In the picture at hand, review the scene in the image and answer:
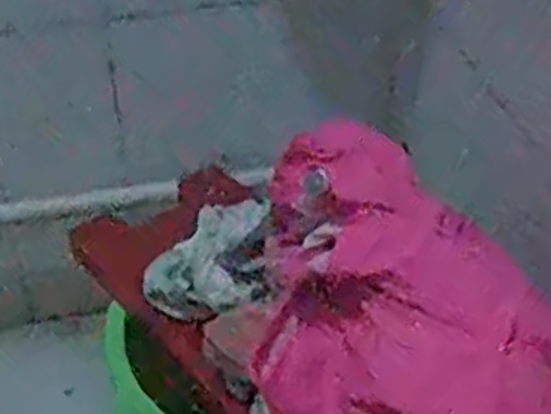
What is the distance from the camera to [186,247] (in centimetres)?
77.8

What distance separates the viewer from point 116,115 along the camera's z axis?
97.0 centimetres

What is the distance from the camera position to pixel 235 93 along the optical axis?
0.993m

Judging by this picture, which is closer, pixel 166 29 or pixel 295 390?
pixel 295 390

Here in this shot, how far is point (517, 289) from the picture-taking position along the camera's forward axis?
2.040 ft

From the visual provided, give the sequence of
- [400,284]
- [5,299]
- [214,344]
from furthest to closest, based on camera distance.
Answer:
[5,299]
[214,344]
[400,284]

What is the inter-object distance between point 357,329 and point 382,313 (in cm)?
2.0

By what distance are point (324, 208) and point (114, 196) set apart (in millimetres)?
426

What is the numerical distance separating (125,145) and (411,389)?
0.493 m

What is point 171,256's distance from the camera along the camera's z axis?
30.94 inches

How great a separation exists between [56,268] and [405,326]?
1.810 ft

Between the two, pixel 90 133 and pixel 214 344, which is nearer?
pixel 214 344

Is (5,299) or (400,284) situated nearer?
(400,284)

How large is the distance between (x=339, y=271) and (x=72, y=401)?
0.495 metres

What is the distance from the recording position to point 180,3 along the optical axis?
920 mm

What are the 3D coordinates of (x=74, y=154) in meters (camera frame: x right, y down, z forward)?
(-0.215, -0.056, 0.975)

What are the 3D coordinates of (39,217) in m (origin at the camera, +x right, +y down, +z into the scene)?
(-0.262, 0.011, 1.009)

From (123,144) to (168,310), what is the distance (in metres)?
0.275

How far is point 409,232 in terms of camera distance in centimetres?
61.6

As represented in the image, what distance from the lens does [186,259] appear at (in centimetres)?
77.3

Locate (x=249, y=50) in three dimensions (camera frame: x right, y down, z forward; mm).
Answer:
(-28, -164, 971)

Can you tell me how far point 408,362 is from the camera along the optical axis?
2.011ft

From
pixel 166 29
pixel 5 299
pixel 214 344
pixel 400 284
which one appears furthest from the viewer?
pixel 5 299
